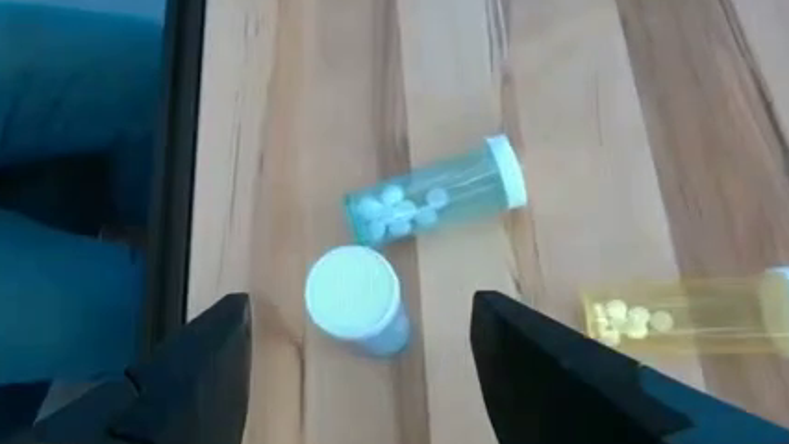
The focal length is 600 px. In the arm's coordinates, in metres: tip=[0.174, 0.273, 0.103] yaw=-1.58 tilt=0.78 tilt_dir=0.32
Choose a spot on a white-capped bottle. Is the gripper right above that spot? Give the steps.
White-capped bottle: at (356, 296)
Going straight down, the gripper lands at: (442, 376)
Error right in the image ≈ -0.015 m
Error up in the image ≈ 0.017 m
Image right, in the arm's axes = (cos(yaw), sin(yaw)) = (cos(-1.58), sin(-1.58)) = (-0.009, -1.000)
Image up, in the arm's axes = (-sin(yaw), cos(yaw)) = (1.000, -0.009)
Move = error right × image right + error up × image up = -0.015 × (-0.009, -1.000) + 0.017 × (1.000, -0.009) = (0.017, 0.015) m
Target = tip + move = (0.174, 0.273) + (0.017, 0.015) = (0.191, 0.288) m
Length of the move = √(0.017² + 0.015²) = 0.023 m
Lined up (within 0.02 m)? 0.023 ≥ 0.02, so no
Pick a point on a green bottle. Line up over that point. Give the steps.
Green bottle: at (436, 195)
Going straight down, the gripper lands at: (442, 376)
Error right in the image ≈ 0.004 m
Error up in the image ≈ 0.064 m
Image right, in the arm's axes = (cos(yaw), sin(yaw)) = (cos(-1.58), sin(-1.58)) = (-0.009, -1.000)
Image up, in the arm's axes = (-sin(yaw), cos(yaw)) = (1.000, -0.009)
Move = error right × image right + error up × image up = 0.004 × (-0.009, -1.000) + 0.064 × (1.000, -0.009) = (0.064, -0.005) m
Target = tip + move = (0.174, 0.273) + (0.064, -0.005) = (0.238, 0.268) m
Length of the move = √(0.064² + (-0.005)²) = 0.064 m
Lined up already (within 0.02 m)? 0.064 ≥ 0.02, so no
